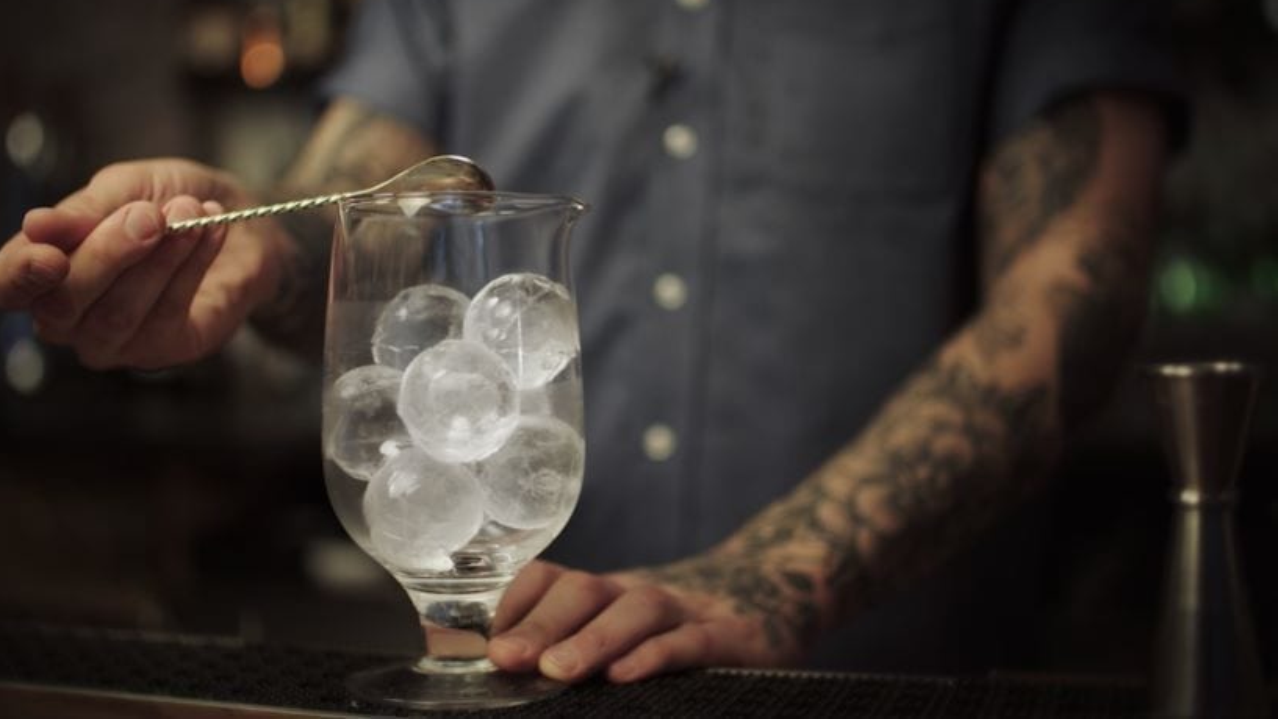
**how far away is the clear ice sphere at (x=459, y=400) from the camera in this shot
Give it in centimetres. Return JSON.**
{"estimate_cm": 88.8}

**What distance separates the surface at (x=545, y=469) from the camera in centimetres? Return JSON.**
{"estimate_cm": 90.2}

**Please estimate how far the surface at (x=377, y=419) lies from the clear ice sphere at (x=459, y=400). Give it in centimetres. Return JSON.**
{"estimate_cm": 3.8}

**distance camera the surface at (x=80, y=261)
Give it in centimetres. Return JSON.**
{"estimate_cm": 95.0}

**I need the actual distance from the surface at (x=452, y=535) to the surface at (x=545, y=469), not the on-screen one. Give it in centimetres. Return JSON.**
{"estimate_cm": 4.2}

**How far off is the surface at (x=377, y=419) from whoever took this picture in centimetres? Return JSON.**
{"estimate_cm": 90.7}

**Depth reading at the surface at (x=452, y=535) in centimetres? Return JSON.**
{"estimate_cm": 89.8}

